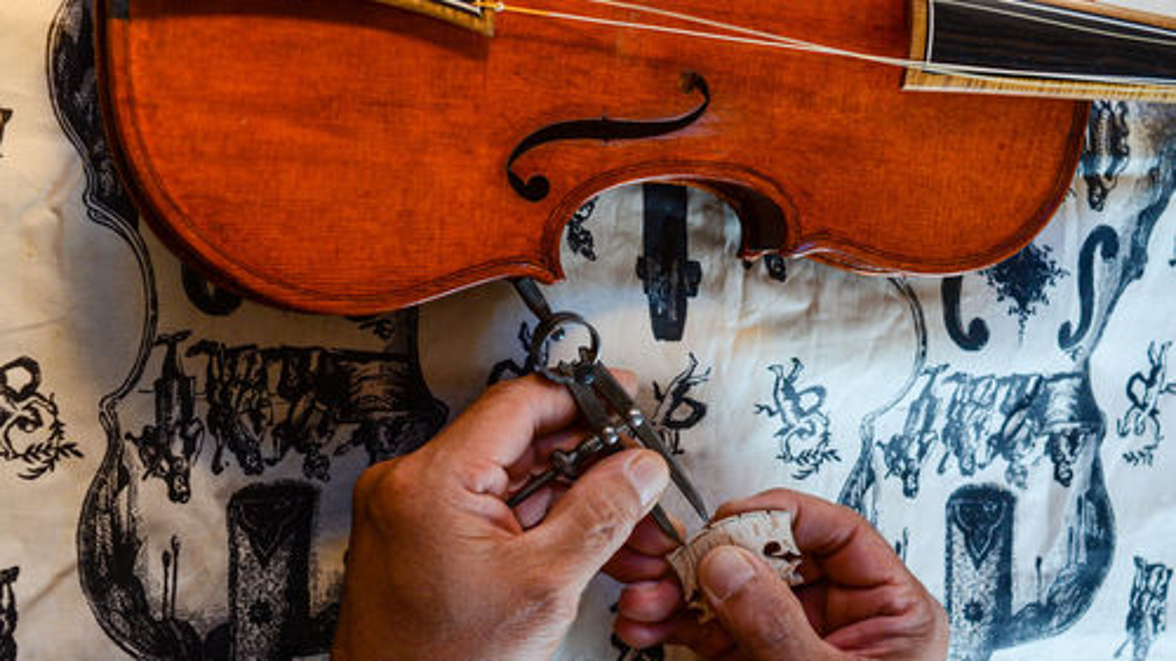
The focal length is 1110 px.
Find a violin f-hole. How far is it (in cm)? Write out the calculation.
Pixel: (600, 135)
Edges: (506, 175), (709, 92)
Apparent size = sqrt((709 - 506)^2 + (175 - 92)^2) = 219 px
Real size ≈ 6.8 cm
Depth = focal length * real size / apparent size = 1110 * 6.8 / 219 = 34.5 cm
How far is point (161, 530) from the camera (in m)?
0.38
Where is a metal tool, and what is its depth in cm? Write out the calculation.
Pixel: (593, 408)
Edges: (516, 281), (680, 542)
Apparent size = sqrt((680 - 516)^2 + (542 - 281)^2) = 308 px
Real size ≈ 10.2 cm
Depth = focal length * real size / apparent size = 1110 * 10.2 / 308 = 36.8 cm
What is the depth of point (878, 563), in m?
0.40
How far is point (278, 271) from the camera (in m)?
0.32
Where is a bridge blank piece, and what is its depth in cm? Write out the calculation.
Pixel: (746, 537)
Edges: (678, 572), (791, 530)
Apparent size = sqrt((791 - 678)^2 + (572 - 530)^2) = 121 px
Real size ≈ 4.1 cm
Depth = focal length * real size / apparent size = 1110 * 4.1 / 121 = 37.6 cm
